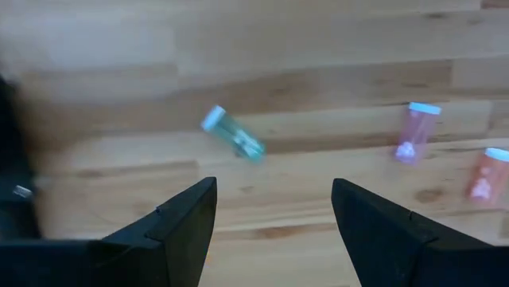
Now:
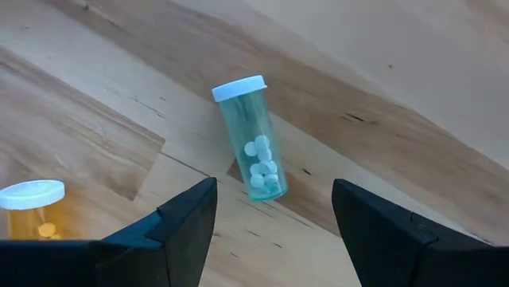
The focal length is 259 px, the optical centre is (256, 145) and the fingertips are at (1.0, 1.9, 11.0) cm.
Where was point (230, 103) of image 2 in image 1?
[212, 126]
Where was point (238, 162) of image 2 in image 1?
[235, 150]
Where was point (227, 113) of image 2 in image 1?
[214, 131]
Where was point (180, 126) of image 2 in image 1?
[196, 150]
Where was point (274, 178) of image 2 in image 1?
[256, 146]
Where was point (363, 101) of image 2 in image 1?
[276, 80]
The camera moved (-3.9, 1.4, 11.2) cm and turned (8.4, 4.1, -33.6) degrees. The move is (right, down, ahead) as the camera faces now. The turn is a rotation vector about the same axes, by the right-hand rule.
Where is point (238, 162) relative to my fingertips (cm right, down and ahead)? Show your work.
Match in image 1: (235, 150)
Lens distortion: small
Without the rotation = (235, 150) rotated by (-8.4, -4.1, 33.6) degrees = (207, 168)
Disparity in x = 207 − 238 = -31 px
Pixels from centre = 207 − 256 = -49 px
Depth = (focal length × move right − pixels from centre × move ahead) / disparity = (259 × (-3.9) − (-49) × 11.2) / (-31) = (-1010.1 − (-548.8)) / (-31) = -461.3 / (-31) = 14.9 cm
Right of the camera = (x − centre x) × depth / focal length = (238 − 256) × 14.9 / 259 = -1.0 cm
Down from the camera = (y − centre y) × depth / focal length = (162 − 145) × 14.9 / 259 = 1.0 cm
From the fingertips = (right, down, depth) − fingertips = (-1.0, 1.0, 14.9) − (1.0, 1.9, 11.0) = (-2.0, -0.9, 3.9) cm
Between the fingers? no
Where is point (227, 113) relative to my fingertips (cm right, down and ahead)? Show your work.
Match in image 1: (214, 131)
Lens distortion: small
Without the rotation = (214, 131) rotated by (-8.4, -4.1, 33.6) degrees = (200, 140)
Disparity in x = 200 − 227 = -27 px
Pixels from centre = 200 − 256 = -56 px
Depth = (focal length × move right − pixels from centre × move ahead) / disparity = (259 × (-3.9) − (-56) × 11.2) / (-27) = (-1010.1 − (-627.2)) / (-27) = -382.9 / (-27) = 14.2 cm
Right of the camera = (x − centre x) × depth / focal length = (227 − 256) × 14.2 / 259 = -1.6 cm
Down from the camera = (y − centre y) × depth / focal length = (113 − 145) × 14.2 / 259 = -1.8 cm
From the fingertips = (right, down, depth) − fingertips = (-1.6, -1.8, 14.2) − (1.0, 1.9, 11.0) = (-2.6, -3.7, 3.2) cm
Between the fingers? no
